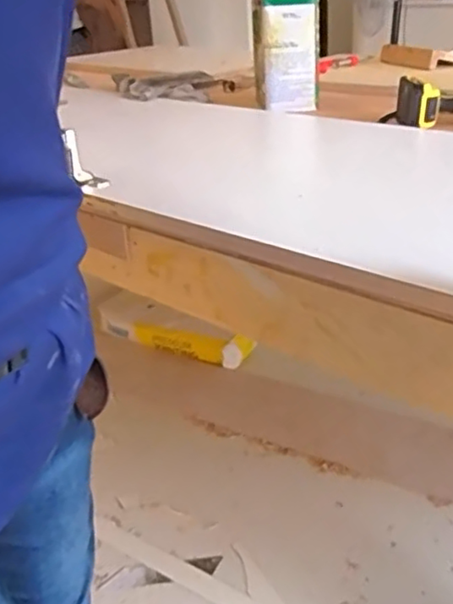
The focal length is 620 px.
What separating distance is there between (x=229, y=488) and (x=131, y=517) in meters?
0.21

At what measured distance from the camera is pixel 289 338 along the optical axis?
2.731ft

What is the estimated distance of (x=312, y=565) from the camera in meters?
1.17

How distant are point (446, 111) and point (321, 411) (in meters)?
0.83

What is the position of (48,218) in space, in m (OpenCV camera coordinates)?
(-0.089, -0.043, 0.321)

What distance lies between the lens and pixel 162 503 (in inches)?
52.93

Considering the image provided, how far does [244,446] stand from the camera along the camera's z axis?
1.48 meters

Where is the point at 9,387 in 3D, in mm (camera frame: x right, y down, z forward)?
(-126, 50, 379)

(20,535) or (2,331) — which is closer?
(2,331)

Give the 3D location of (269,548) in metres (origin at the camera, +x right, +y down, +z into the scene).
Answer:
(0.087, 0.474, 1.220)

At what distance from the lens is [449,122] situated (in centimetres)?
96.7

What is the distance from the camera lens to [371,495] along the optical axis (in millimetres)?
1305

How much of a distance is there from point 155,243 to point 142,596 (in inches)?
25.58

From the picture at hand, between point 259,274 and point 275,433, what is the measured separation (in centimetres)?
75.0

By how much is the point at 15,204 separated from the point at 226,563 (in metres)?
1.05

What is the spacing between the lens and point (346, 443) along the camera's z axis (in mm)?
1443

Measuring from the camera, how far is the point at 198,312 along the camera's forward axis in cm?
94.5

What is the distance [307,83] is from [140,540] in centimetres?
93.7

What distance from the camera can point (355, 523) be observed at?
49.24 inches
